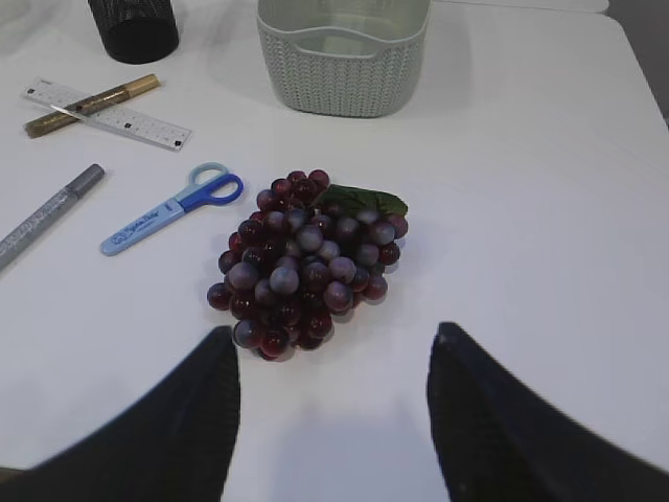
1. Check whether the surface at (647, 56) lies at a greater depth than the surface at (506, 223). Write 1 for yes and 0 for no.
1
2. depth from camera for the surface at (388, 109)
In centimetres, please.
49.8
3. is the camera less than 3 centimetres away from the surface at (524, 456)
Write 1 for yes and 0 for no.
0
4. The surface at (522, 28) vs the surface at (643, 337): is the first one nearer the camera? Write 1 for yes and 0 for no.
0
5. how far away is the surface at (444, 145) from the camera in this shot
In centimetres, please.
48.3
6. Based on this photo, what's the distance between the surface at (444, 145) and the surface at (506, 223)? In centimetres, please.
10.0
7. Find the real distance, not the image one, between the surface at (524, 456) and the surface at (388, 109). In centimetres, please.
45.3
